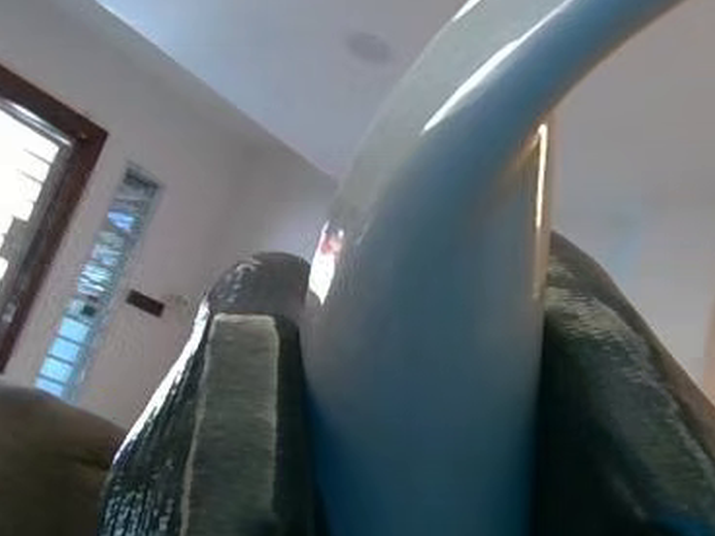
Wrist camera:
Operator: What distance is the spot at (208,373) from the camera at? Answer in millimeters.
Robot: 60 mm
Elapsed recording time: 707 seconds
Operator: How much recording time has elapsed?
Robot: The elapsed recording time is 707 seconds.
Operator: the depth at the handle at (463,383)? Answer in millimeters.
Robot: 66 mm
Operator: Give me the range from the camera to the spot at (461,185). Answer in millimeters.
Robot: 59 mm
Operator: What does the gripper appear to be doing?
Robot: Holding a glossy curved object
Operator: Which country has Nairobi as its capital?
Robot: Kenya
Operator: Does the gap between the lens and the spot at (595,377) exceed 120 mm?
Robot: no
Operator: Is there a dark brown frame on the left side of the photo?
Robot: Yes, there is.
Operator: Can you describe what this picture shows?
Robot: A close-up of a glossy, curved, blue-grey object between two dark gripper fingers, with pale walls, a ceiling and bright windows in the background.
